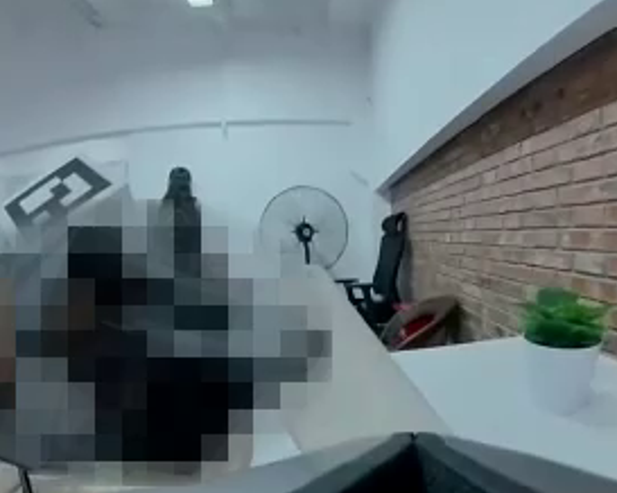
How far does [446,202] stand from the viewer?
1688 millimetres

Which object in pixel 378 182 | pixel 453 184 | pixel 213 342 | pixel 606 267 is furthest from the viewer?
pixel 378 182

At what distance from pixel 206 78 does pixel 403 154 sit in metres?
2.449

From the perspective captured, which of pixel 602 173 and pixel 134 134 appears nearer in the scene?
pixel 602 173

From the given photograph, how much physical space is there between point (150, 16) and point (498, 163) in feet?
13.309

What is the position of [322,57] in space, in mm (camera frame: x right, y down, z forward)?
(59, -1942, 3361)

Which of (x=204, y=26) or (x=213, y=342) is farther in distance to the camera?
(x=204, y=26)

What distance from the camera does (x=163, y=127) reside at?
347.1cm

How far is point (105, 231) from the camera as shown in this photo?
16.3 centimetres

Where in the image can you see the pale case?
(331, 426)

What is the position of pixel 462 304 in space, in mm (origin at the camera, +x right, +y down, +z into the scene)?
(720, 276, 1488)

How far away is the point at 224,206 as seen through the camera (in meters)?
3.461

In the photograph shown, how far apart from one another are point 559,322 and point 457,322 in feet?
4.315

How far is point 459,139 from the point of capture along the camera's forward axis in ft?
4.792

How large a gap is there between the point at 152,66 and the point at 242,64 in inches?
38.43

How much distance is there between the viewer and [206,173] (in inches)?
136.55

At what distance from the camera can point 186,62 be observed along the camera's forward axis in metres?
3.440

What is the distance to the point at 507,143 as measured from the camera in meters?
1.028
